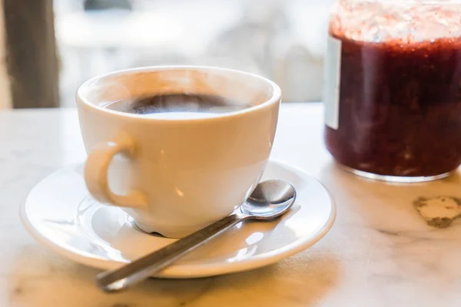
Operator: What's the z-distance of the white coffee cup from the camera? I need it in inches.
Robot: 15.3 in
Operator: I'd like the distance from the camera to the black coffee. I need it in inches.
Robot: 17.8 in
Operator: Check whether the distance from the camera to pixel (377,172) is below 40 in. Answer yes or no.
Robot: Yes
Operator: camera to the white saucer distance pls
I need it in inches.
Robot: 16.0 in
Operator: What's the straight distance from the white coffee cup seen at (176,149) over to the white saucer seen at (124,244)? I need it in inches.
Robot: 2.1 in
